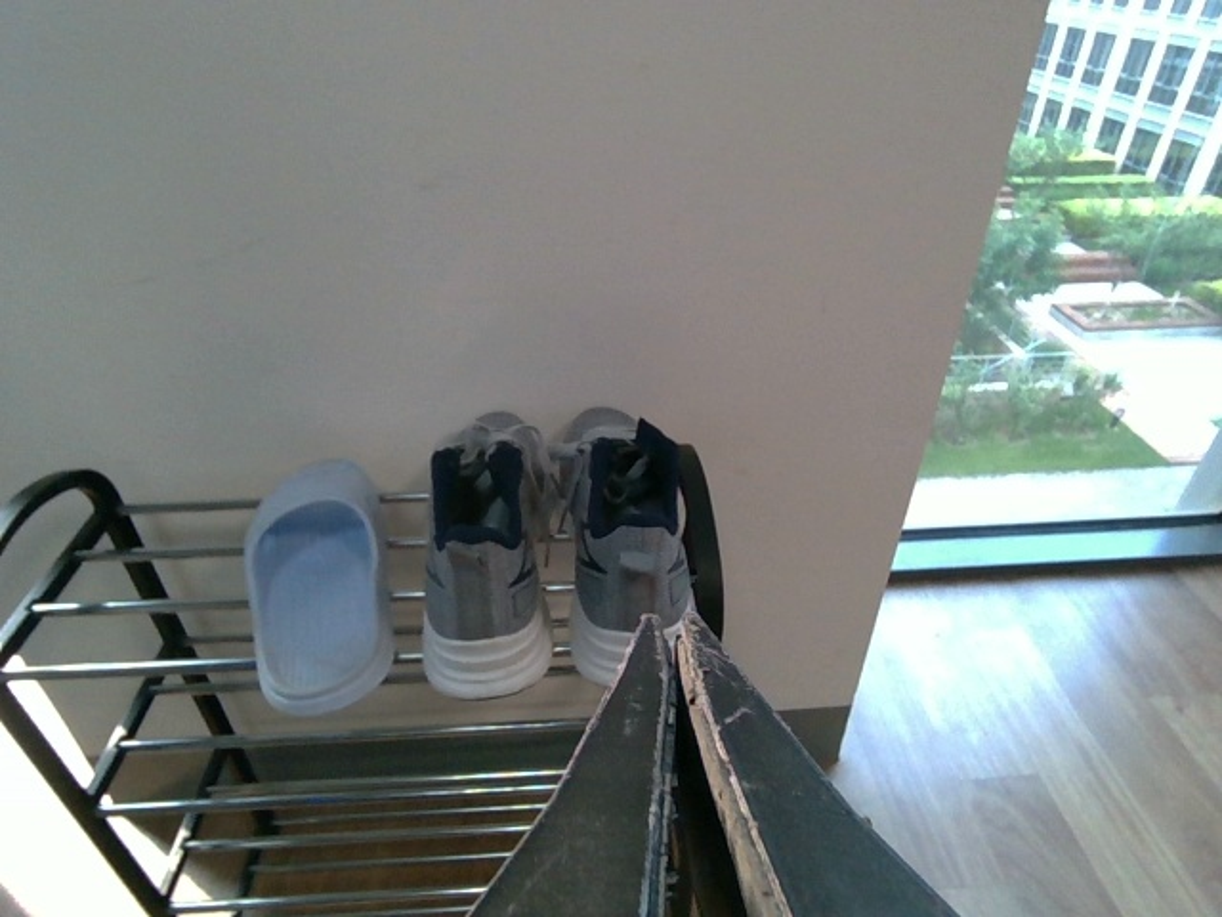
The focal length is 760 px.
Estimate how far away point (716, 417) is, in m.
0.621
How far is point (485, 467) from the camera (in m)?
0.490
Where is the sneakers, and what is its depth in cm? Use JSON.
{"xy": [482, 575], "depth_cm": 42.7}
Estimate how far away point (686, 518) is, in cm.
49.3
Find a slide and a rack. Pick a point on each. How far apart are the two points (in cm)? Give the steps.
Slide: pixel (319, 602), depth ≈ 50.5 cm
Rack: pixel (115, 575), depth ≈ 63.5 cm
Difference across the image ≈ 22.4 cm
Depth difference = 63.5 − 50.5 = 13.0 cm
Total distance = √(difference across the image² + depth difference²) = √(22.4² + 13.0²) = 25.9 cm
